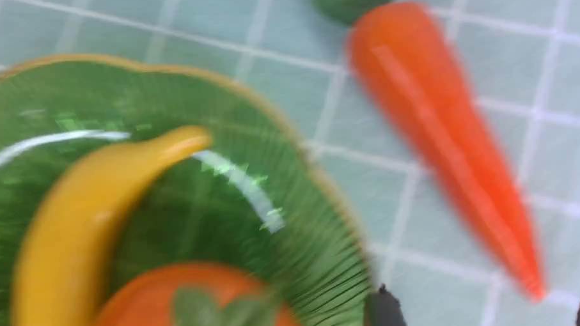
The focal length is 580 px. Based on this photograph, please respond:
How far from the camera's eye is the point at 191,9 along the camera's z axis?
0.314 meters

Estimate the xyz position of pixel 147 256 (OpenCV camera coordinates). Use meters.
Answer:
(-0.068, 0.044, 0.271)

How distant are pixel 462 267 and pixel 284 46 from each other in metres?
0.141

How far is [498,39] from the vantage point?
0.303 m

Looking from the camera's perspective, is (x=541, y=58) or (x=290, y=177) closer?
(x=290, y=177)

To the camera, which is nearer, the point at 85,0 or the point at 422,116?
the point at 422,116

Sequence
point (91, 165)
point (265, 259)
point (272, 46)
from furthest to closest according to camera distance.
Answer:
point (272, 46)
point (265, 259)
point (91, 165)

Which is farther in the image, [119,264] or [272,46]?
[272,46]

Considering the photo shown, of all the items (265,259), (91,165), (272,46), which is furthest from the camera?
(272,46)

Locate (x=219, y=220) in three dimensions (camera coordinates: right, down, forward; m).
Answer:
(-0.034, 0.028, 0.279)

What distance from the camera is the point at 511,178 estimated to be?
0.262m

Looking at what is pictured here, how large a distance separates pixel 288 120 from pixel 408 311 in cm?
11.0

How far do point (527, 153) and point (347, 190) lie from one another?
0.288 feet

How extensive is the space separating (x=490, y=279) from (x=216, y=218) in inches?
5.17

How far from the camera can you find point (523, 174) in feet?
0.934

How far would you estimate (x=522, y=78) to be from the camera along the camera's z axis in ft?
0.973

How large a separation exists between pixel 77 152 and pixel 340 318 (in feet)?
0.476

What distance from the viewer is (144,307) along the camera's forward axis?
8.34 inches

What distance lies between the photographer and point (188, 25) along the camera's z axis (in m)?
0.312

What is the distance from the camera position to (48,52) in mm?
313

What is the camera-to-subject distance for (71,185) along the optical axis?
0.772ft

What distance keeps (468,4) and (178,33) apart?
15.1cm

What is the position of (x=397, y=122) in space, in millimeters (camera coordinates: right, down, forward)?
(50, -19, 275)
